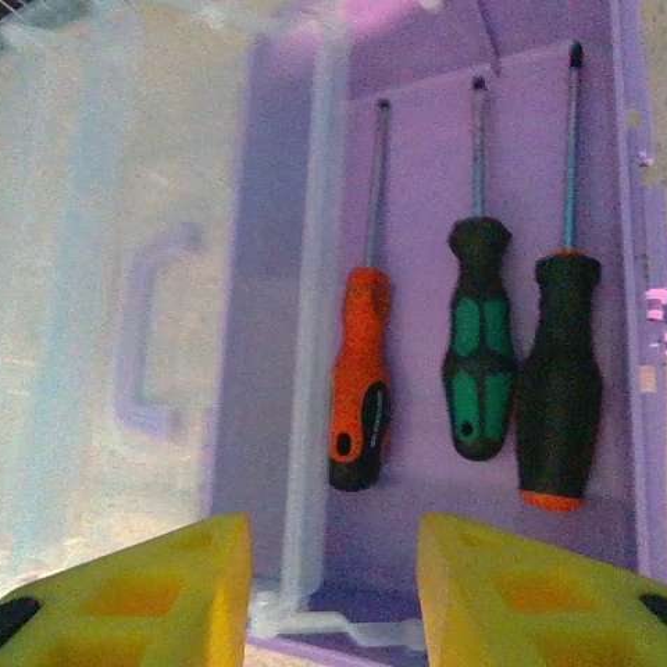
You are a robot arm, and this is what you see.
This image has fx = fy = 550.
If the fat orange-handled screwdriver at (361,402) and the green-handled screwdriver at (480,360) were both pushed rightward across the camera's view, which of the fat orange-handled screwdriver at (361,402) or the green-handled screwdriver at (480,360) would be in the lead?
the green-handled screwdriver
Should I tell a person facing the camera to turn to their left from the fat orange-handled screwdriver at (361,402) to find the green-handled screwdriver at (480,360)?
yes
